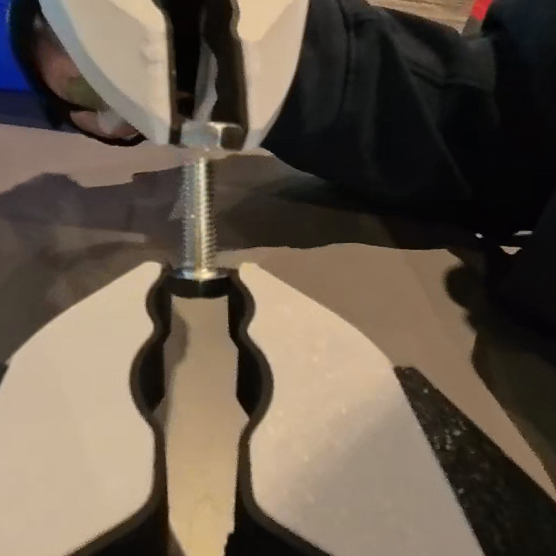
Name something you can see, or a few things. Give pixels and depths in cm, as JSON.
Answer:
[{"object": "bolt", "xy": [197, 209], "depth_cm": 12.6}]

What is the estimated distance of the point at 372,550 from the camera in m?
0.067

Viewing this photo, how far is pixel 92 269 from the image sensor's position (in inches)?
9.83

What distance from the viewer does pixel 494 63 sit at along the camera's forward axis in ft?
1.087

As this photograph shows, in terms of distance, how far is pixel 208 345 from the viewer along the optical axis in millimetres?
233

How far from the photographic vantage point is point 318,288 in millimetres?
282

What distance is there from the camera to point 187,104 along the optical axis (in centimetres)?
19.3

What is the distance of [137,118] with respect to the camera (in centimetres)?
12.5
